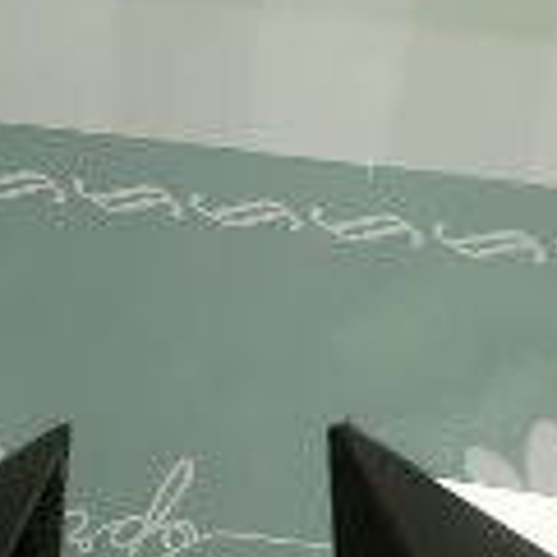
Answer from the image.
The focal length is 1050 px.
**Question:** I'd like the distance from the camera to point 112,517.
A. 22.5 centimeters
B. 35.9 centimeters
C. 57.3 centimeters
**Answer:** B

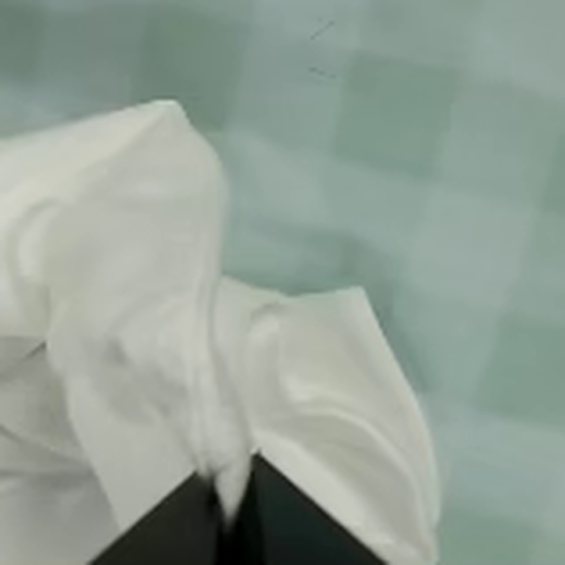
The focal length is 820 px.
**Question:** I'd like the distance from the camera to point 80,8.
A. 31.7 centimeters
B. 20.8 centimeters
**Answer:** A

